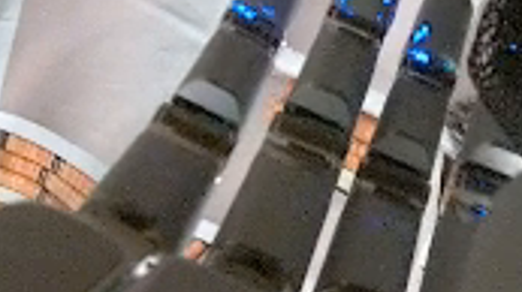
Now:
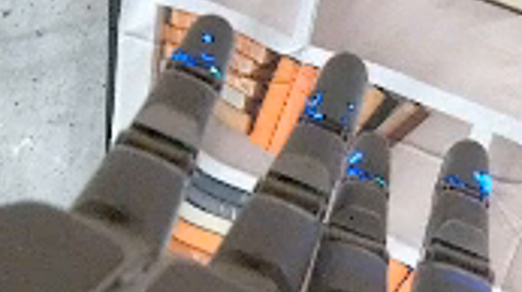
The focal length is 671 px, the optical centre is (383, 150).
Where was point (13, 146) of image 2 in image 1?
out of view
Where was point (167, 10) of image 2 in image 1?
[4, 134]
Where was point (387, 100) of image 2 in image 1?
hidden
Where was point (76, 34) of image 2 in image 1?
out of view
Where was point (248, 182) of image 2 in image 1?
out of view
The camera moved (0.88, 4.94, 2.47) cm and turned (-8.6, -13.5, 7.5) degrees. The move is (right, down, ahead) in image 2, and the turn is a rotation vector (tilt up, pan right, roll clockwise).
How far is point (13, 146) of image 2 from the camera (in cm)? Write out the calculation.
In image 1: out of view, so can't triangulate
Depth by eye ≈ 78.6 cm
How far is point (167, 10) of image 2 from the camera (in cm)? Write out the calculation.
In image 1: (4, 134)
Lens distortion: small, but non-square pixels can throw off triangulation
Depth by eye ≈ 64.1 cm
